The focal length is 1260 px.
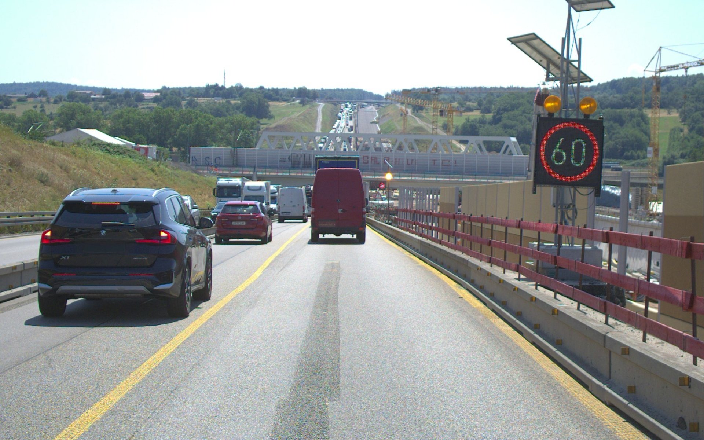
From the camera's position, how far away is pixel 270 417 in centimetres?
869

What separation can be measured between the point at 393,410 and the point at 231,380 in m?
1.96

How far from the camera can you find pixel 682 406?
7787mm

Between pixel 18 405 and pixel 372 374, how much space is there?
10.5ft

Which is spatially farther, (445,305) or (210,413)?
(445,305)

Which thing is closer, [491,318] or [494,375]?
[494,375]

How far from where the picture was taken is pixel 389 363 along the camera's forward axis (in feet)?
38.1

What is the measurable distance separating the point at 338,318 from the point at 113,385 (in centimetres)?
598

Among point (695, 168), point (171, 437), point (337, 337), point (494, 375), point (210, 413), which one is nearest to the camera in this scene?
point (171, 437)

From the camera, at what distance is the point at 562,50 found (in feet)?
86.2

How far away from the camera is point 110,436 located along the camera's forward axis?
26.0ft

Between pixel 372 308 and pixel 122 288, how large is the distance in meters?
4.26

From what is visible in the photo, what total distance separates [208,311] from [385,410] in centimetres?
781

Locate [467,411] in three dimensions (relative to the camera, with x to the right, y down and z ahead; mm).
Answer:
(853, 1408, 9079)

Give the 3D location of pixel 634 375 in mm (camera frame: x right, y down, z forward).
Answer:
(2034, 1132, 8954)

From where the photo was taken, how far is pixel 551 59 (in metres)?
27.1

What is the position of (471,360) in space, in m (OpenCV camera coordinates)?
(1.16, 1.37, 11.95)

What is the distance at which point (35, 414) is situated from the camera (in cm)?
857

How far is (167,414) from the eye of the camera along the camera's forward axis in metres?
8.69

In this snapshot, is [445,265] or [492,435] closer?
[492,435]

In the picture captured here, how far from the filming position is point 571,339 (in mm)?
11875

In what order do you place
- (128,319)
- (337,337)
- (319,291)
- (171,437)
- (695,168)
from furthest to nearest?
(695,168), (319,291), (128,319), (337,337), (171,437)

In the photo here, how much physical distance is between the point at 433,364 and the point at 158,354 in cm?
262
